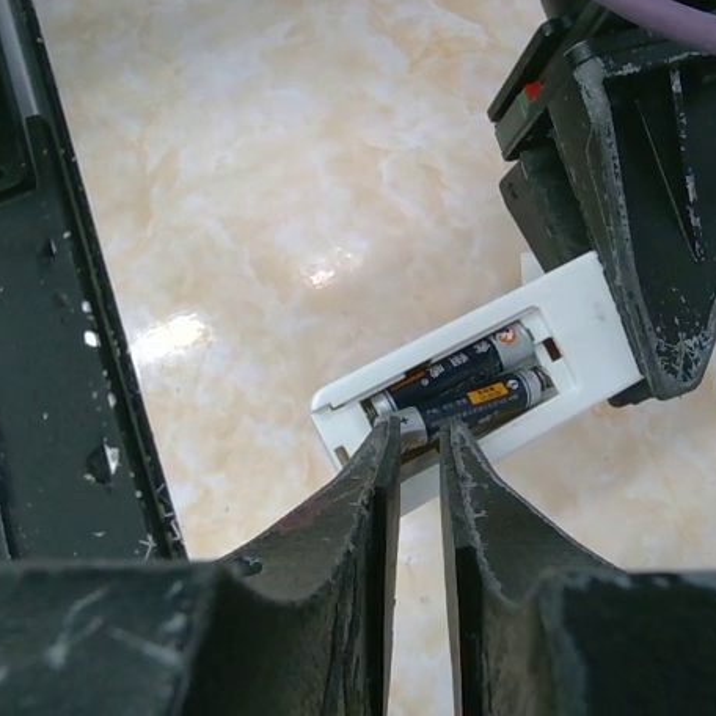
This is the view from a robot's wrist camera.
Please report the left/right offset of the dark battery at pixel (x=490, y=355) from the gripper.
0.017m to the right.
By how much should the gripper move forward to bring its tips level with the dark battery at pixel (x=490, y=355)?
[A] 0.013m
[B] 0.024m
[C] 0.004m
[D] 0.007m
B
